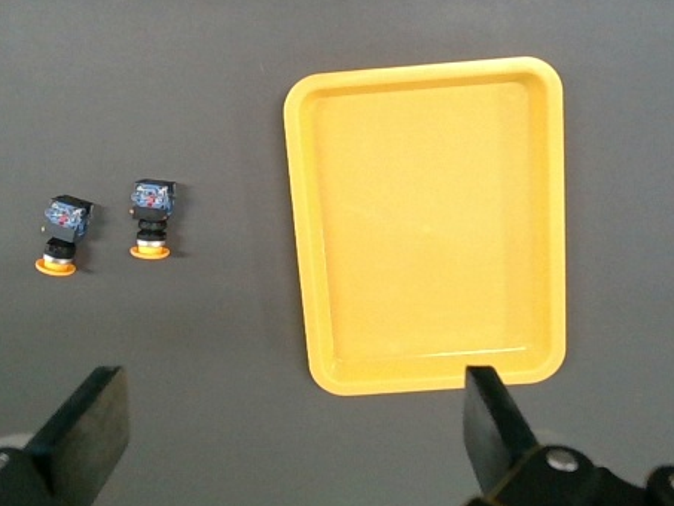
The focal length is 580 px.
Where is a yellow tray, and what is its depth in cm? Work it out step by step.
Position in the image: (430, 218)
Edges: (420, 66), (443, 389)
Span in the image = sqrt((443 - 420)**2 + (389 - 66)**2) = 324 px
True span ~ 33.4 cm
Depth = focal length * true span / span in the image = 580 * 33.4 / 324 = 59.8 cm
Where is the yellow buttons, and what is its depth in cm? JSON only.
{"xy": [63, 234], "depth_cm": 58.8}
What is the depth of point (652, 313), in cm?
60.6
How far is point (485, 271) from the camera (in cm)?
60.1
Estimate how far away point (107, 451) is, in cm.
13.8
